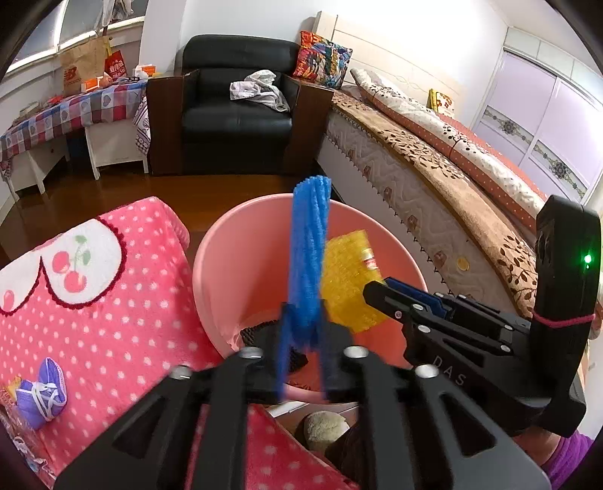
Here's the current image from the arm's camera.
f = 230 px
Q: hey which is further back, the surface at (170, 80) or the surface at (401, 108)
A: surface at (401, 108)
Q: Guess how far the surface at (281, 108) is from the lens. Report lengths in centimeters. Digits only.
A: 103.4
Q: Judge whether the surface at (332, 411) lies more than 100 cm away from the camera.
A: No
Q: Give me the depth of the surface at (130, 348). Report lengths in centimeters. Digits only.
A: 13.7
